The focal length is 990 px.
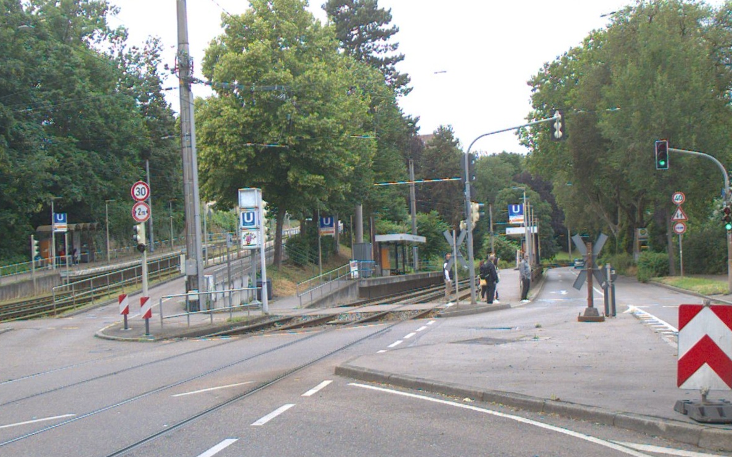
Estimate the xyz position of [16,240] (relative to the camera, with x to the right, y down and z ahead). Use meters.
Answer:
(-23.95, 0.80, 67.59)

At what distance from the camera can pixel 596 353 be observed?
15.5 metres

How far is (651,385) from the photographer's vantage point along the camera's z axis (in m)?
11.4

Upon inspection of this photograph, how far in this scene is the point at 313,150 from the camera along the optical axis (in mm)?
46678

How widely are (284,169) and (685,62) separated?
22.5 meters

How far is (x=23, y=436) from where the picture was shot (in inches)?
390

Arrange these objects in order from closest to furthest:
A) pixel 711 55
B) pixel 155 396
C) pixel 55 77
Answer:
pixel 155 396
pixel 711 55
pixel 55 77

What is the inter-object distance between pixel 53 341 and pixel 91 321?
7010 millimetres

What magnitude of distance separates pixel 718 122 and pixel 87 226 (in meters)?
41.1

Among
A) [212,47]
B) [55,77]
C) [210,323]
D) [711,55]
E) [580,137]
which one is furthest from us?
[55,77]

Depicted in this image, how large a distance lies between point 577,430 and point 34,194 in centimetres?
5815

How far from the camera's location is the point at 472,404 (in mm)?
10782

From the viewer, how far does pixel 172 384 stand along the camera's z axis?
1414 centimetres

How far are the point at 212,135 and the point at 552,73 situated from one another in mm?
36548

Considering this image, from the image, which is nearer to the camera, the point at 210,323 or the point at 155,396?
the point at 155,396

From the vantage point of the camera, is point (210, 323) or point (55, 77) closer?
point (210, 323)

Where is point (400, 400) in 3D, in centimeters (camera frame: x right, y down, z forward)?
(39, 185, 1123)

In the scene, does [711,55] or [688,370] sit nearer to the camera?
[688,370]

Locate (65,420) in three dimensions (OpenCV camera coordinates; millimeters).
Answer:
(-3317, 2022, 10826)

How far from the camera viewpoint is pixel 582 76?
74.7 m

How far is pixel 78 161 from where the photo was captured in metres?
67.0

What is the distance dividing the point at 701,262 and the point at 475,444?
202 feet

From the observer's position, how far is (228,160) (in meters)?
46.1
